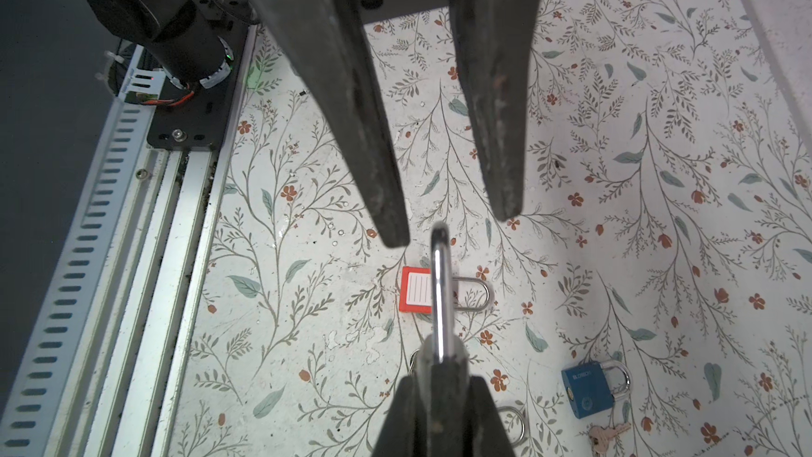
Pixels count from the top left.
**Question:** Along the gripper's own up/down axis, how far is the pinkish key at (606, 436) from the gripper's pointing line, in cm? Digits only. Count up as positive.
**Answer:** -20.6

**Question:** Test item: indicate whether the blue padlock at (592, 392) is located left or right of the gripper.
**Answer:** right

**Question:** is the pinkish key at (606, 436) on the gripper's right side
(Y/N)
**Answer:** Y.

**Question:** Tell me the distance between the camera and the blue padlock at (592, 392). Report lengths in cm. Digits only.
**Answer:** 28.0

